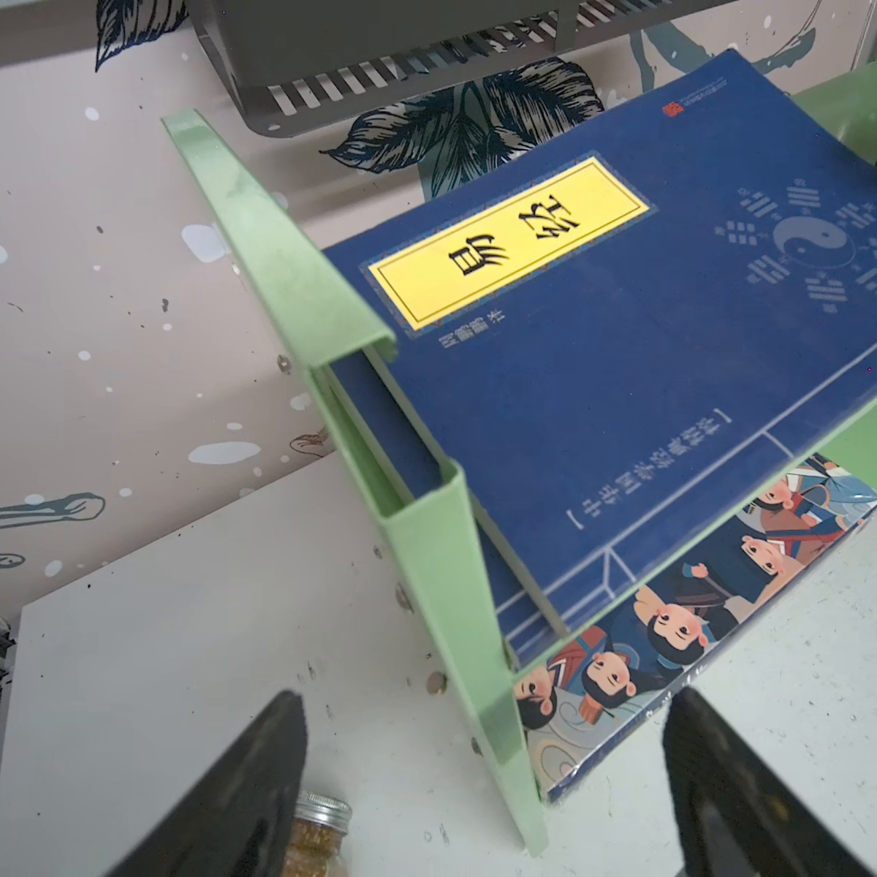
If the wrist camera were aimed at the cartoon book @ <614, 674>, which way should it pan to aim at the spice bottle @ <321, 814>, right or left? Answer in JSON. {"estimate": "left"}
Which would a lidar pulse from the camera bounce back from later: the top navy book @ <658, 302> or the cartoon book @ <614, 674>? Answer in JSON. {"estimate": "the cartoon book"}
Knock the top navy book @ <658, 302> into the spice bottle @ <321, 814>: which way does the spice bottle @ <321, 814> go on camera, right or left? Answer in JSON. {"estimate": "left"}
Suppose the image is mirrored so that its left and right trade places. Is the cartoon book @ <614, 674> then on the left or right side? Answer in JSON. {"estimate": "left"}
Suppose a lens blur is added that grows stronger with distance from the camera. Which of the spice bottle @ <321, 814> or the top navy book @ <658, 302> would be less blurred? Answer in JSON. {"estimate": "the top navy book"}
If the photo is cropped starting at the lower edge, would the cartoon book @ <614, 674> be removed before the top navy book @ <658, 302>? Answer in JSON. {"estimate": "yes"}
